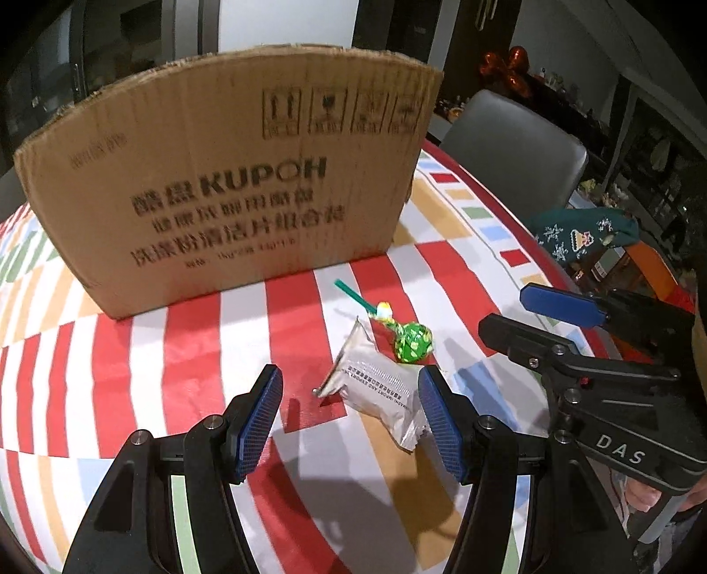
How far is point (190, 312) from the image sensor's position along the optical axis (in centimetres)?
16.8

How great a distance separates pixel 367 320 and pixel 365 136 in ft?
0.378

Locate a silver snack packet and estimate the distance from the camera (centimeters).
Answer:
(376, 389), 13.0 centimeters

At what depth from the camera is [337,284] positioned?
7.61 inches

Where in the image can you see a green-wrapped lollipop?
(411,342)

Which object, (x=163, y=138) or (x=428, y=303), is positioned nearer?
(x=163, y=138)

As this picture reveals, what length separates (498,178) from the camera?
0.567m

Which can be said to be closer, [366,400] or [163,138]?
[163,138]

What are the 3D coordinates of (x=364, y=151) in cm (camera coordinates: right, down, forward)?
(0.8, -7.9, 12.9)

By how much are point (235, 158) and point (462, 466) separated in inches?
5.83

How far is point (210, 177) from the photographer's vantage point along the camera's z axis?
0.107 m

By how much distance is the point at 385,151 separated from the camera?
0.133 m

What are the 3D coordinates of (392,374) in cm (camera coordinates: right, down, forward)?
(2.2, 3.8, 13.4)

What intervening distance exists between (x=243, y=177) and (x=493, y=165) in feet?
2.229

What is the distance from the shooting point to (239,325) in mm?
168

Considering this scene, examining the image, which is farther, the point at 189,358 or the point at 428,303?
the point at 428,303

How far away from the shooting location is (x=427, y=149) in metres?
0.381

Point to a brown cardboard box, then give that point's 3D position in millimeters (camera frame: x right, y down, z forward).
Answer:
(230, 186), at (-59, -56, 116)

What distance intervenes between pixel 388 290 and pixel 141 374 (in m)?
0.187

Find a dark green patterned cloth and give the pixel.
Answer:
(583, 234)

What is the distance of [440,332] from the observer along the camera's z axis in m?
0.185
